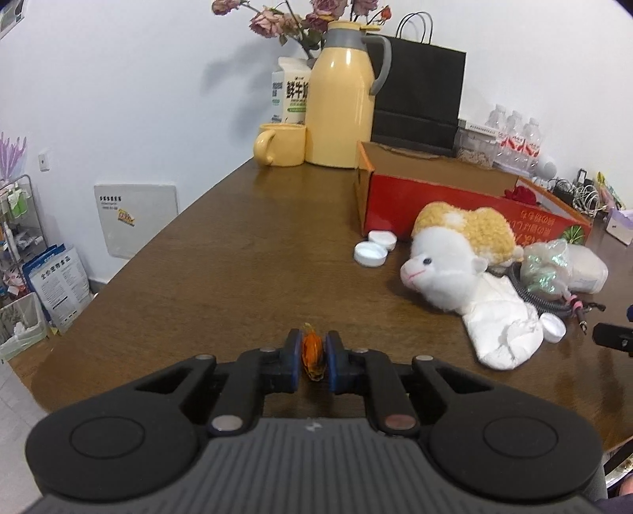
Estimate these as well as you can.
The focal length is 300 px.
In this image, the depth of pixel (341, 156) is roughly 55.1 cm.
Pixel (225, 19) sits 60.4 cm from the camera.
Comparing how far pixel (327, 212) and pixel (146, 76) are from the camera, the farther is pixel (146, 76).
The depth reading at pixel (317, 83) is 49.2 cm.
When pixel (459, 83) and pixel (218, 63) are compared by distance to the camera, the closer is pixel (459, 83).
